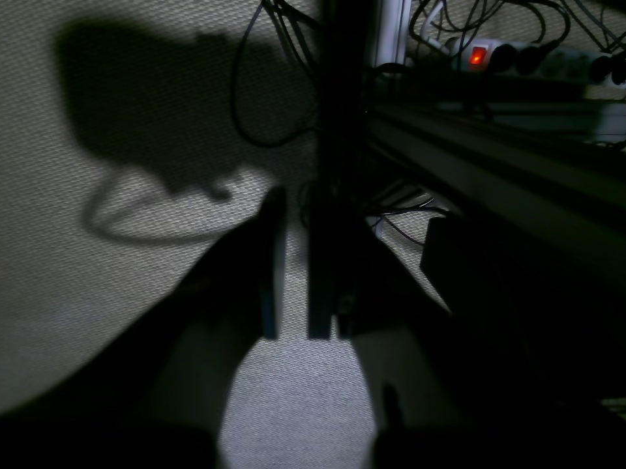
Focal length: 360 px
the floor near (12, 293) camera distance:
61 centimetres
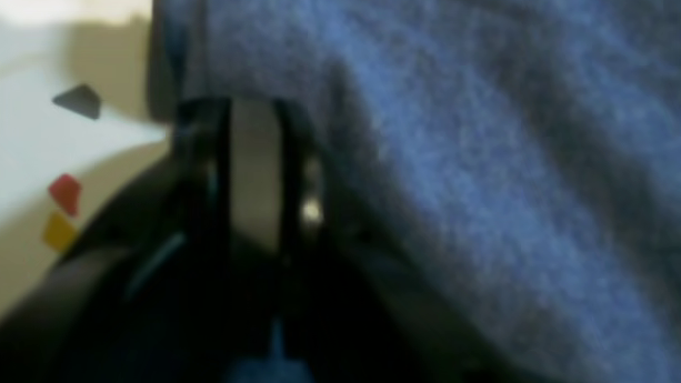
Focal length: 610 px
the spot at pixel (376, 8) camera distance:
13 centimetres
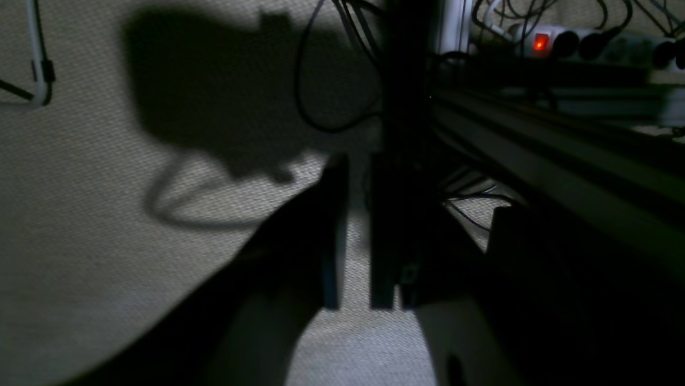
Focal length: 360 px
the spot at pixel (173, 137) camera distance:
57 centimetres
